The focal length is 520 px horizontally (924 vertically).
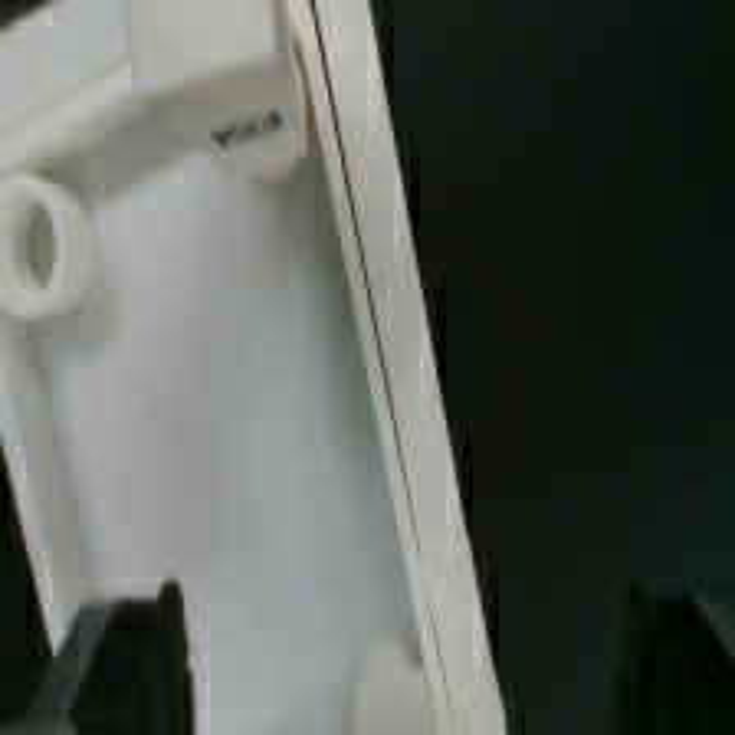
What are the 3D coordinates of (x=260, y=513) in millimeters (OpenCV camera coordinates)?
(-53, 40, 244)

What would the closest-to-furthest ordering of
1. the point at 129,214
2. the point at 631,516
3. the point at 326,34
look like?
the point at 326,34 → the point at 129,214 → the point at 631,516

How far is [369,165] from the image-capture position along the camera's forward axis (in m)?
0.213

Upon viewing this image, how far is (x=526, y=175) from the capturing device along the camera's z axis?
0.244 m

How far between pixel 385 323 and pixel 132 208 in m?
0.118

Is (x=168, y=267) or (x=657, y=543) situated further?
(x=657, y=543)

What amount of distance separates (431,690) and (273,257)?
0.130 meters

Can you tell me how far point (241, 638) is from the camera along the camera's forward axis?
246 mm

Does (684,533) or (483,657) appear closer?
(483,657)

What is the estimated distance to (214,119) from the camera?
14.2 cm

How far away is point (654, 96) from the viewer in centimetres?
24.5

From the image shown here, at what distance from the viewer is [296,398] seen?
242 mm

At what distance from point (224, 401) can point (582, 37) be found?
0.629 feet

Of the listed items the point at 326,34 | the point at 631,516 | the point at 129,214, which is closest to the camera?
the point at 326,34

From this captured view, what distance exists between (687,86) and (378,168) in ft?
0.500

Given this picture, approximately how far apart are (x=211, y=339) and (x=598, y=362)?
0.184m

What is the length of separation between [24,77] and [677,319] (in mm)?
294

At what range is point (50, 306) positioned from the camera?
212 millimetres

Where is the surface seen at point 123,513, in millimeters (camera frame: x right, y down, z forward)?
(-115, 39, 240)

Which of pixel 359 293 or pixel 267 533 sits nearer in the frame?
pixel 359 293

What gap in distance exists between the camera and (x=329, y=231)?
0.238 m

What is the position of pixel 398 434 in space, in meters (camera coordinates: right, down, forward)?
(0.011, 0.018, 0.220)

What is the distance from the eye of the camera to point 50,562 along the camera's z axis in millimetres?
217
